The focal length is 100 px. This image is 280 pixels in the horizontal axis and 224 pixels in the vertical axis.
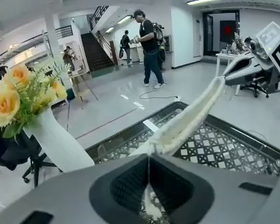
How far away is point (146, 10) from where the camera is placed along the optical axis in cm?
302.0

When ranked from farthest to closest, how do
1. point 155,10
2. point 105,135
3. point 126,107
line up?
point 155,10 → point 126,107 → point 105,135

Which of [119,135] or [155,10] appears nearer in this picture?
[119,135]

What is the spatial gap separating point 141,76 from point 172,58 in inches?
55.16

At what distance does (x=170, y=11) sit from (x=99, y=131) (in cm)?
420.8

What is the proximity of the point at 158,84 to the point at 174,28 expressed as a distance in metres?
2.454

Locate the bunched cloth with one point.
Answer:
(193, 114)

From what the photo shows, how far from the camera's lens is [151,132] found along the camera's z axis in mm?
412

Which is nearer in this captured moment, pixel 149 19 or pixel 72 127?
pixel 72 127

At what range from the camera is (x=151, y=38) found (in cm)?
174.7

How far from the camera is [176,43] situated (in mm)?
3210

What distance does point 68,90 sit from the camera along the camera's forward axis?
8.825 feet

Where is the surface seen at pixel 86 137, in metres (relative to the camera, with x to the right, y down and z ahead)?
(-0.797, 0.377, 1.421)

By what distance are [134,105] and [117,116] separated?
41.5cm

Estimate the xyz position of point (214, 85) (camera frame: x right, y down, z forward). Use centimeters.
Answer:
(19.4, -6.7, 22.2)

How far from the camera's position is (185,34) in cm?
323.3

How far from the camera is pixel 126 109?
1869 millimetres

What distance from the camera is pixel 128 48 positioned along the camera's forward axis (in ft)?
13.235
